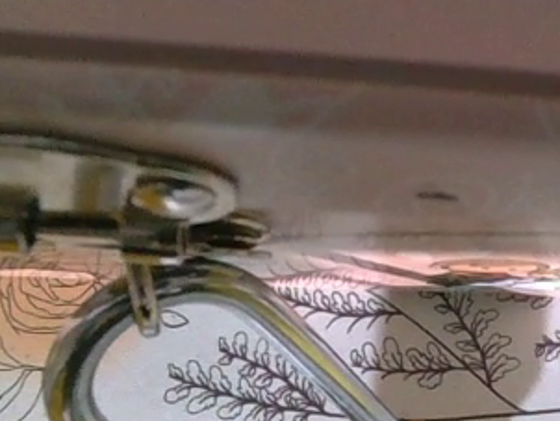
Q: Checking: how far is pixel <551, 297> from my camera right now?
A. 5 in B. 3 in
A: A
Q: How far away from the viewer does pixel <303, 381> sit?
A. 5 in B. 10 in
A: A
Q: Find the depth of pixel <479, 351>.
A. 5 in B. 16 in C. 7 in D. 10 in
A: A
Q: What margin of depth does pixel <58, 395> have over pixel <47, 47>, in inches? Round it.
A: 1 in
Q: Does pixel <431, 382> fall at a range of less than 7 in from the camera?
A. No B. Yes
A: B
